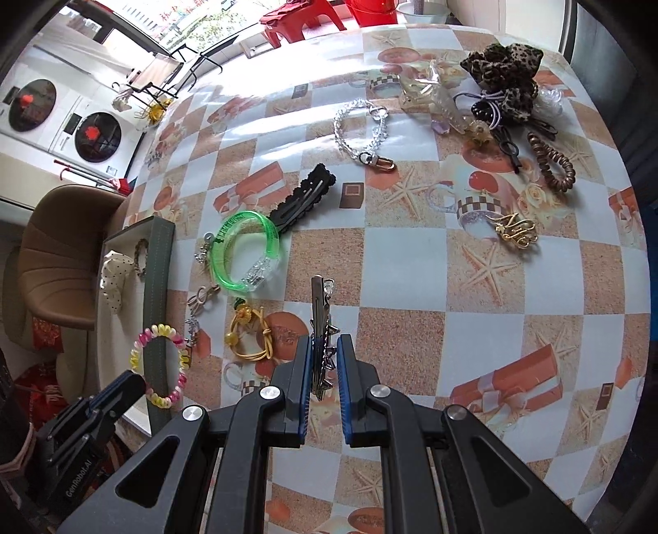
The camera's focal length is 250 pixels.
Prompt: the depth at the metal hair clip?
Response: about 12 centimetres

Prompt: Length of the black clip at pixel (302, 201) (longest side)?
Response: about 7 centimetres

